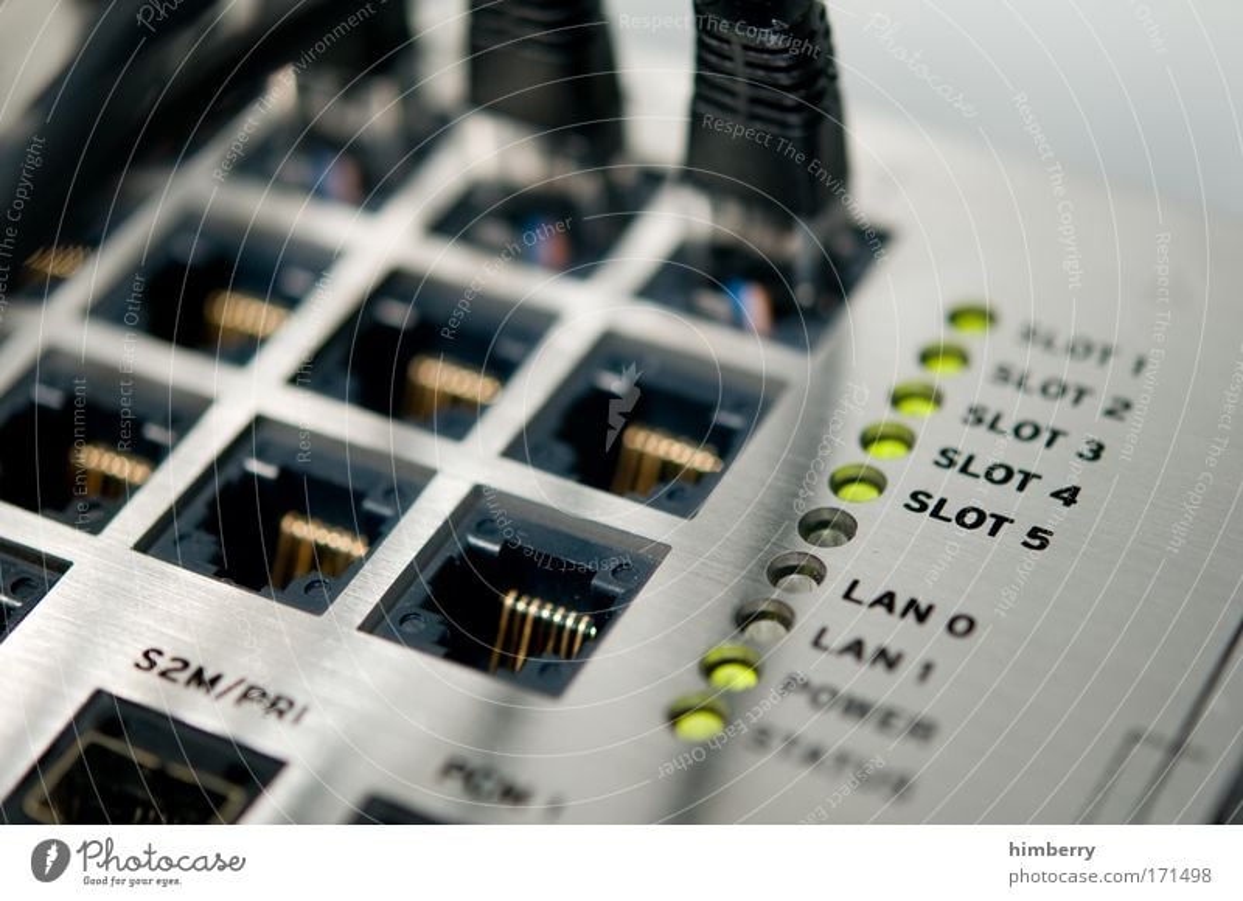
Need depth of the black plastic port housing at 515,591 from the camera.
(1) 475 mm
(2) 116 mm
(3) 959 mm
(4) 235 mm
4

is the surface at 967,306 more distant from the lens than the surface at 521,732
(1) Yes
(2) No
1

the camera and the surface at 612,772 less than 400 mm apart?
(1) No
(2) Yes
2

Let me know the depth of the surface at 880,392.
(1) 244 mm
(2) 131 mm
(3) 847 mm
(4) 455 mm
1

Estimate the real-world distance between the black plastic port housing at 515,591 and the surface at 612,772.
(1) 5 mm
(2) 23 mm
(3) 11 mm
(4) 2 mm
2

